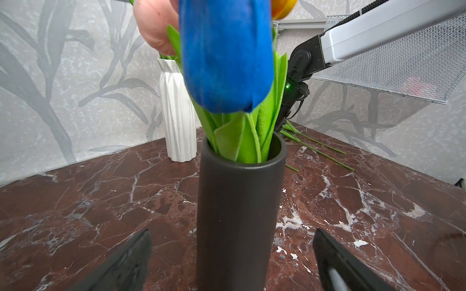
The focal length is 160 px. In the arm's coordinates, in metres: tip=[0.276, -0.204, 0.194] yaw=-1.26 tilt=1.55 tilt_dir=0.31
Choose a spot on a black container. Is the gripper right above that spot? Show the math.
Black container: pixel (240, 189)
Going straight down, the gripper lands: below the image
Offset right in the image: about 0.005 m
Offset up in the image: about 0.023 m
Image right, in the arm's axes = (cos(yaw), sin(yaw)) = (cos(-1.26), sin(-1.26)) = (0.306, -0.952)
Image up, in the arm's axes = (-sin(yaw), cos(yaw)) = (0.952, 0.306)
Move = offset right * image right + offset up * image up = 0.005 * (0.306, -0.952) + 0.023 * (0.952, 0.306) = (0.023, 0.002) m
New position = tip + move = (0.276, -0.204) + (0.023, 0.002) = (0.299, -0.202) m
Distance to move = sqrt(0.023^2 + 0.002^2) = 0.023 m
Lined up (within 0.02 m)? 0.023 >= 0.02, so no
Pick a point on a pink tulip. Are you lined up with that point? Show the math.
Pink tulip: pixel (156, 14)
Going straight down, the gripper lands: below the image
Offset right in the image: about -0.057 m
Offset up in the image: about 0.078 m
Image right, in the arm's axes = (cos(yaw), sin(yaw)) = (cos(-1.26), sin(-1.26)) = (0.306, -0.952)
Image up, in the arm's axes = (-sin(yaw), cos(yaw)) = (0.952, 0.306)
Move = offset right * image right + offset up * image up = -0.057 * (0.306, -0.952) + 0.078 * (0.952, 0.306) = (0.057, 0.078) m
New position = tip + move = (0.276, -0.204) + (0.057, 0.078) = (0.333, -0.126) m
Distance to move = sqrt(0.057^2 + 0.078^2) = 0.097 m
Lined up (within 0.02 m)? 0.097 >= 0.02, so no
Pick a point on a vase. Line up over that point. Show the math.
Vase: pixel (177, 104)
Going straight down, the gripper lands: below the image
Offset right in the image: about -0.122 m
Offset up in the image: about 0.319 m
Image right, in the arm's axes = (cos(yaw), sin(yaw)) = (cos(-1.26), sin(-1.26)) = (0.306, -0.952)
Image up, in the arm's axes = (-sin(yaw), cos(yaw)) = (0.952, 0.306)
Move = offset right * image right + offset up * image up = -0.122 * (0.306, -0.952) + 0.319 * (0.952, 0.306) = (0.266, 0.214) m
New position = tip + move = (0.276, -0.204) + (0.266, 0.214) = (0.542, 0.010) m
Distance to move = sqrt(0.266^2 + 0.214^2) = 0.341 m
Lined up to begin with (within 0.02 m)? 0.341 >= 0.02, so no
